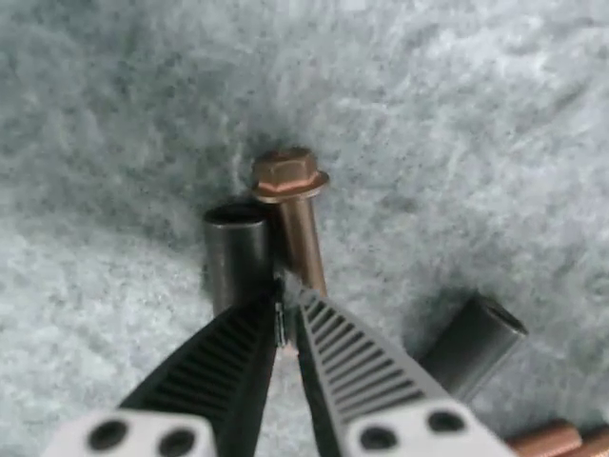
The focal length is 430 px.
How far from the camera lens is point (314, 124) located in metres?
0.113

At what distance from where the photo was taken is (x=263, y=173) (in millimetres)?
113

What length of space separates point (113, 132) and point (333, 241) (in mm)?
66

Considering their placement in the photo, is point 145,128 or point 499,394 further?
point 499,394

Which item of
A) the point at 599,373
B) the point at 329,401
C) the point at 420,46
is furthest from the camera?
the point at 599,373

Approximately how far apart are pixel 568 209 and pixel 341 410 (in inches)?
3.54

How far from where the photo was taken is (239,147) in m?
0.115

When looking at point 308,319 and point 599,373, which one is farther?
point 599,373

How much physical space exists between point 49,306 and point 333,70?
0.106 m

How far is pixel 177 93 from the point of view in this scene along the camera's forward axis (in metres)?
0.110

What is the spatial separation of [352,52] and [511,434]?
0.450ft

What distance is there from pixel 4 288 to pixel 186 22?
93 millimetres

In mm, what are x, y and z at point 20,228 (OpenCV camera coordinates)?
(-79, 0, 120)

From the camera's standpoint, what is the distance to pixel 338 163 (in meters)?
0.117

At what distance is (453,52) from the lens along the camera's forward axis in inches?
4.24

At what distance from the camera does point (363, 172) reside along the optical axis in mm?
119

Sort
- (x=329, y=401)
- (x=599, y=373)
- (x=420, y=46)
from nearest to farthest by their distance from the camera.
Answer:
(x=329, y=401) → (x=420, y=46) → (x=599, y=373)

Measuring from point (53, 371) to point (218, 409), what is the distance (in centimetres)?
8.2

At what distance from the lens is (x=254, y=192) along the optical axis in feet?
0.374

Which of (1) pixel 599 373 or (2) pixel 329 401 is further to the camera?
(1) pixel 599 373

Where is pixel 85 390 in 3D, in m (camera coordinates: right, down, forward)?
(-0.071, 0.053, 0.139)

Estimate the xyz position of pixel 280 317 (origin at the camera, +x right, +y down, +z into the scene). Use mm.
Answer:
(-7, 25, 118)

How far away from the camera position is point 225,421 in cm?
8.1
